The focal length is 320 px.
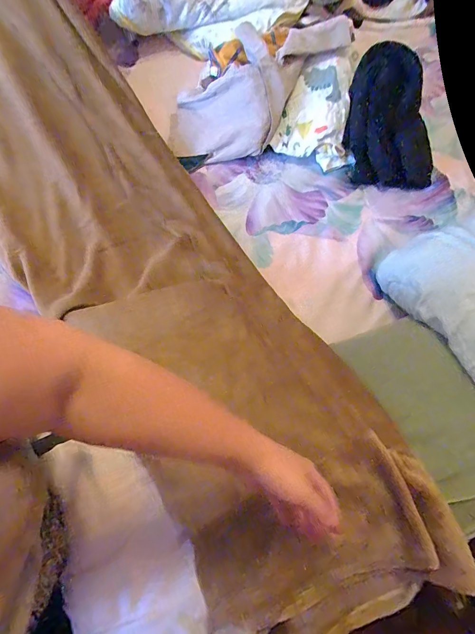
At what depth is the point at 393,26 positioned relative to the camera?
92.8 centimetres

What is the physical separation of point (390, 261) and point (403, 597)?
52.8 centimetres

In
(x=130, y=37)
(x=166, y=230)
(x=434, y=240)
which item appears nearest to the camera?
(x=434, y=240)

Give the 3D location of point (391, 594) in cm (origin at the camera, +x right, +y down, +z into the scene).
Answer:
(19.1, 34.5, 40.2)

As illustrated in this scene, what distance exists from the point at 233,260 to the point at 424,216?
17.31 inches

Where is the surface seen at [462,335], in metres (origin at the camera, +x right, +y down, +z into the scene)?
(0.378, 0.032, 0.545)

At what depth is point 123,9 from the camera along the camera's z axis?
2.612 ft

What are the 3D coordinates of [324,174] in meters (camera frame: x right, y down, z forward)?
(0.203, -0.333, 0.756)

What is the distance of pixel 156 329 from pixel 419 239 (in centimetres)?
52.4

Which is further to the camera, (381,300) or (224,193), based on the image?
(224,193)

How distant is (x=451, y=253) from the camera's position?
1.953ft

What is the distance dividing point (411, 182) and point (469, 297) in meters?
0.341

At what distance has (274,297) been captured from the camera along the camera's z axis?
603 millimetres

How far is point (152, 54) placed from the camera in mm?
857

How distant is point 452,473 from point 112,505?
1.722ft

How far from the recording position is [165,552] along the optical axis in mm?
504

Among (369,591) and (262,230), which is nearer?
(369,591)

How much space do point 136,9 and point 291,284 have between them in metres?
0.793

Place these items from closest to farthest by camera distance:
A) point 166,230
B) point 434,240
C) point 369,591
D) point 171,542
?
point 369,591
point 171,542
point 434,240
point 166,230

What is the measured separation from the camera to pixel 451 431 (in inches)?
19.36

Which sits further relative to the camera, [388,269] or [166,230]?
[166,230]

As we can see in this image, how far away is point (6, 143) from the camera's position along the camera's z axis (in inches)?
32.85

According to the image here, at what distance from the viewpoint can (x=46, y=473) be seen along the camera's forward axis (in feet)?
1.664
